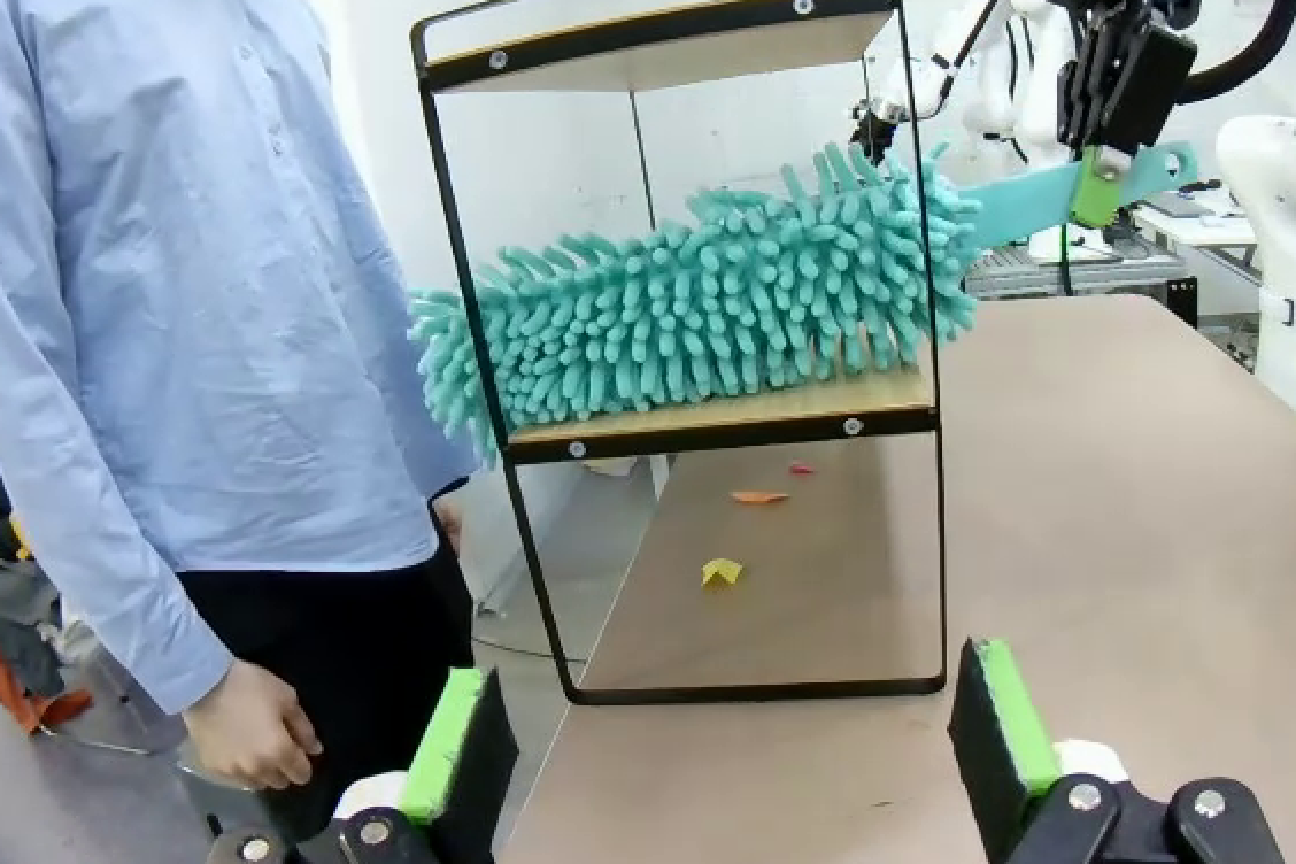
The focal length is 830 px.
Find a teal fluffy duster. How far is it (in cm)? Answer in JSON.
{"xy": [711, 311], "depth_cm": 35.3}
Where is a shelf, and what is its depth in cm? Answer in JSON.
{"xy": [688, 412], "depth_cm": 38.3}
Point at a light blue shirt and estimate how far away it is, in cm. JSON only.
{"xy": [139, 274], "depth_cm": 46.6}
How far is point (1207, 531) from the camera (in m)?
0.49
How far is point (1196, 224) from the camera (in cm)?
189.3
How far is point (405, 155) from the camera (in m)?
1.98
